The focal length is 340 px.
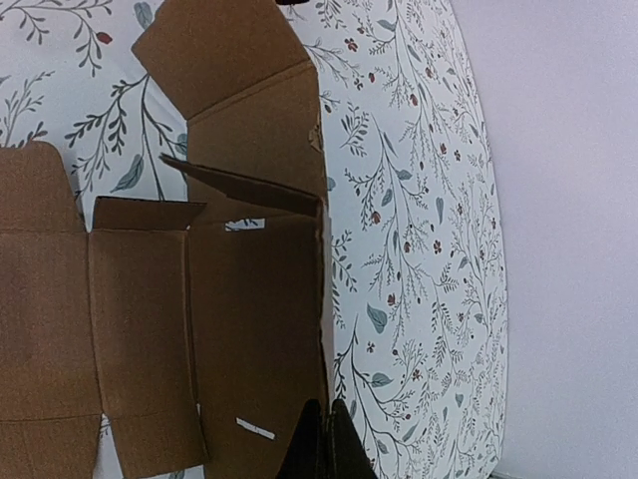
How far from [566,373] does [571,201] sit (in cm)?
29.5

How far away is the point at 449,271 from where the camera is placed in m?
0.385

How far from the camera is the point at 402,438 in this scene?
31.5 centimetres

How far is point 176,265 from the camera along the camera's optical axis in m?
0.184

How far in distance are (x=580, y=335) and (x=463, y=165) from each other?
35.0 centimetres

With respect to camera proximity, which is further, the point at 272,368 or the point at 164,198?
the point at 164,198

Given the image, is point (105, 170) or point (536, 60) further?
point (536, 60)

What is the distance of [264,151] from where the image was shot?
0.157 meters

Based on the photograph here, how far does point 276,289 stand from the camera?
6.04 inches

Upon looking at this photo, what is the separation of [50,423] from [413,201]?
353mm

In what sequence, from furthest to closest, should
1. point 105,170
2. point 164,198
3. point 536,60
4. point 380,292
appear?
point 536,60 > point 380,292 > point 164,198 > point 105,170

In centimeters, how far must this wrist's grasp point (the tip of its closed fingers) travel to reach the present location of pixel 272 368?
6.4

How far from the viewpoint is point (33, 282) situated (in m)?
0.126

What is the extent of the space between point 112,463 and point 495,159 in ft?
2.038

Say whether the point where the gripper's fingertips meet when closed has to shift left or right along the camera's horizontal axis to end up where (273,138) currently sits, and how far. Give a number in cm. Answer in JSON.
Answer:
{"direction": "left", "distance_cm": 2.3}

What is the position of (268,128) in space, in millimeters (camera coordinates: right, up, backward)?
(-25, 52, -156)

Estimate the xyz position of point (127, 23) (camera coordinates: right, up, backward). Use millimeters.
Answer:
(-124, 137, -164)

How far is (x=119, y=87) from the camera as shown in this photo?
16.4cm

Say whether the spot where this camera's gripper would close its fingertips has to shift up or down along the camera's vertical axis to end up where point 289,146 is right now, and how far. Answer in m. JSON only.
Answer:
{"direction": "up", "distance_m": 0.093}

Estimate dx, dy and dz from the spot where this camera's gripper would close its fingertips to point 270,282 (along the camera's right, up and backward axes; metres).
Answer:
(-0.024, 0.032, -0.063)

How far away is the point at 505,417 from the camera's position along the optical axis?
0.538m

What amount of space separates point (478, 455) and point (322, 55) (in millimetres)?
629

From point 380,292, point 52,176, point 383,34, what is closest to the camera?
point 52,176

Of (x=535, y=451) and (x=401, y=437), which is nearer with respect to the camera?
(x=401, y=437)

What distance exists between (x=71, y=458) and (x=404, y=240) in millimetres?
321

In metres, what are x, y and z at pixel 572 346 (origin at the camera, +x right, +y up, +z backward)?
(0.423, -0.183, -0.442)

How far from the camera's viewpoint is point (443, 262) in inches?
14.83
